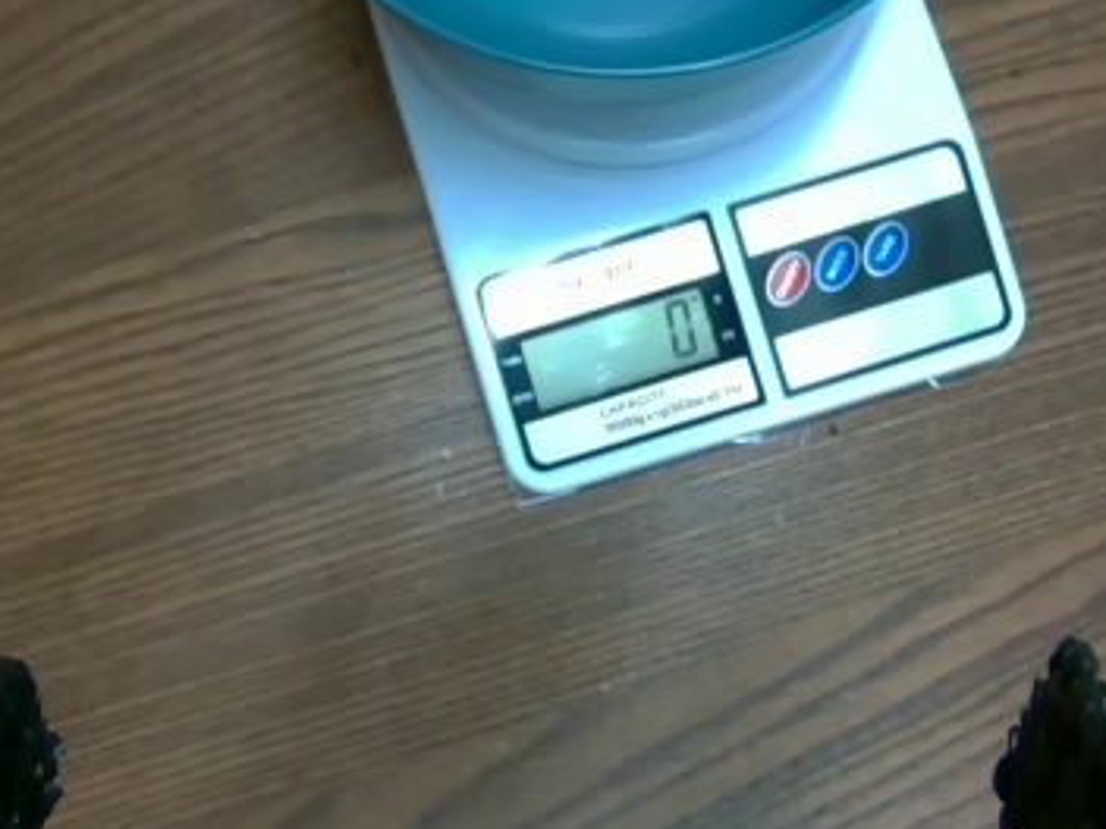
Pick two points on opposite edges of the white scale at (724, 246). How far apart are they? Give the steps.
True size ≈ 15.0 cm
Edges: (447, 256), (962, 102)
Apparent size = sqrt((962 - 447)^2 + (256 - 102)^2) = 538 px
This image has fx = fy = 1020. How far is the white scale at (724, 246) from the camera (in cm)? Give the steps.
Distance = focal length * true size / apparent size = 1020 * 15.0 / 538 = 28.4 cm
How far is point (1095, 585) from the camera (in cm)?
28.9
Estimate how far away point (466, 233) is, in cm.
28.4
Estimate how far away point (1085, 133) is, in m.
0.31
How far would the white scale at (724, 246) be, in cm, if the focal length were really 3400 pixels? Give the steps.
Distance = focal length * true size / apparent size = 3400 * 15.0 / 538 = 94.8 cm
